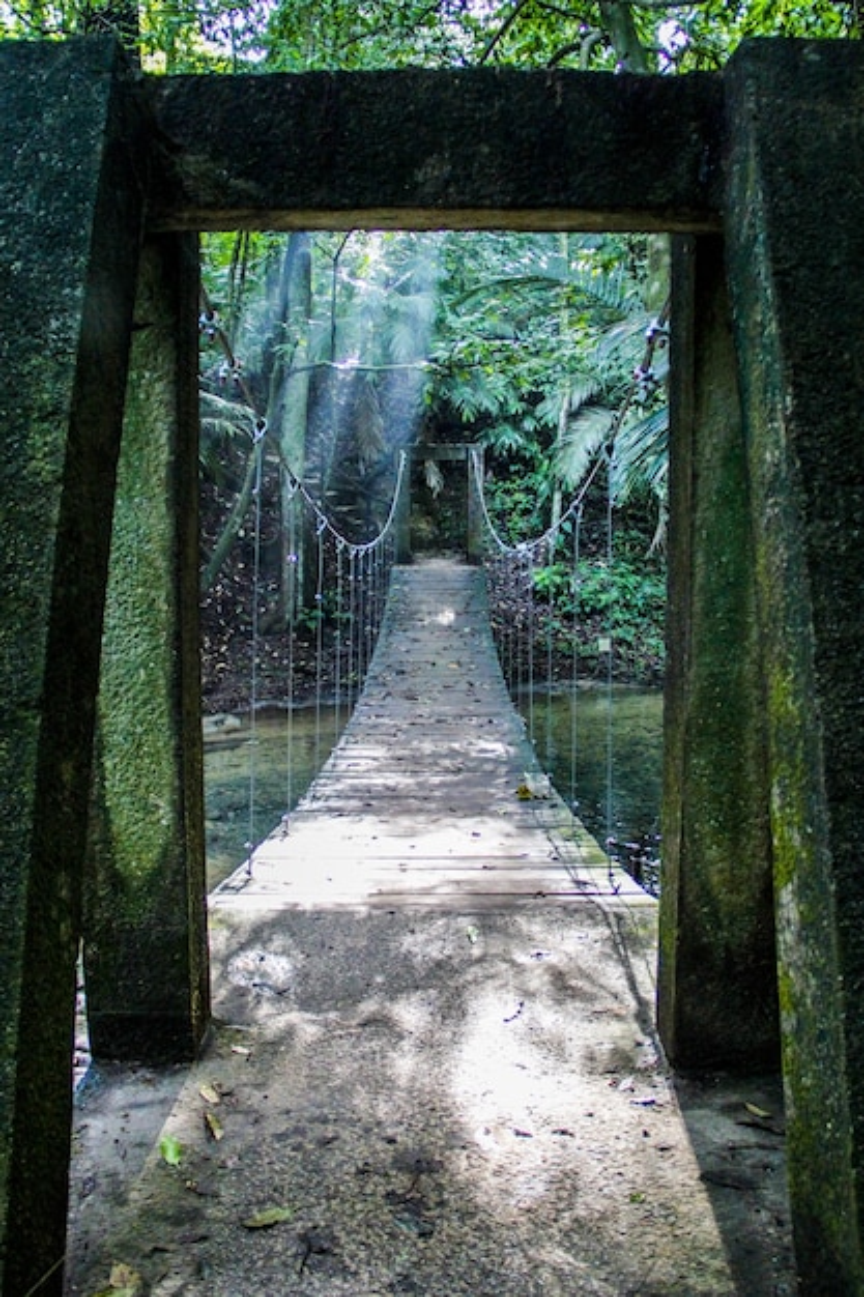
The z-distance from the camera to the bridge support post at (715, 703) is 3.69 m.
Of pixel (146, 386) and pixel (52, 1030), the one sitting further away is pixel (146, 386).
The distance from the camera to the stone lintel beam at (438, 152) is 3.08 m.
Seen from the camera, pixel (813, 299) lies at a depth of 2.80 m.
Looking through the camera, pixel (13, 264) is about 2.80 m away.
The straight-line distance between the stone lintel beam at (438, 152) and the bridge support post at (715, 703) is 1.56 m.
